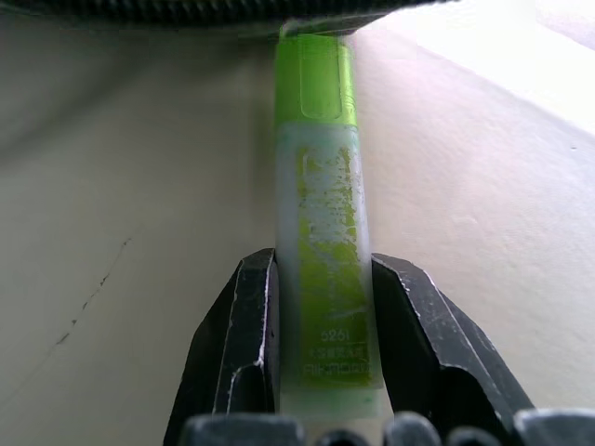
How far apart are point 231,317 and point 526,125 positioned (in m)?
0.139

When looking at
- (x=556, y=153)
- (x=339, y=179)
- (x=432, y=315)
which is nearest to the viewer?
(x=432, y=315)

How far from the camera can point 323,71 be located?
0.101 metres

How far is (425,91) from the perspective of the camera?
14.2 cm

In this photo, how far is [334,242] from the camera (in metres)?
0.085

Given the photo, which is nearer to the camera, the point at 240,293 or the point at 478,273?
the point at 240,293

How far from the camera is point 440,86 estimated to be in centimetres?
14.5

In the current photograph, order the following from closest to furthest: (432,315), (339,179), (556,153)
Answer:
(432,315)
(339,179)
(556,153)

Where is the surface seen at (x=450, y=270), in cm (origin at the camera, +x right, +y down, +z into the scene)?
(4.7, 1.4, 10.9)

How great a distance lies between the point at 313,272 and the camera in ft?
0.271

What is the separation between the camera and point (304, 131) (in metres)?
0.094

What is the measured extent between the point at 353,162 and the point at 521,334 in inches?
2.69

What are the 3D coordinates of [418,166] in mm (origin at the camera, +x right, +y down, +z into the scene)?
(43, -19, 125)

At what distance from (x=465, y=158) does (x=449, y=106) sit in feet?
0.080

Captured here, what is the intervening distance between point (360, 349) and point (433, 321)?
20 mm

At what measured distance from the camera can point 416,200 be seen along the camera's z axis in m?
0.119

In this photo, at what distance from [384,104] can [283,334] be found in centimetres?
9.5

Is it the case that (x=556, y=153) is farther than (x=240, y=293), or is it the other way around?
(x=556, y=153)

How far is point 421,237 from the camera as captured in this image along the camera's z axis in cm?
11.3

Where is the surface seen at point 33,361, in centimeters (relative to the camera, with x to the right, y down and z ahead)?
(-6.1, 3.3, 8.6)

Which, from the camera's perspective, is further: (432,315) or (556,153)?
(556,153)

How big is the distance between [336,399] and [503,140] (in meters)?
0.114

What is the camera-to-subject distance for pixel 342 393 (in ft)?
0.252
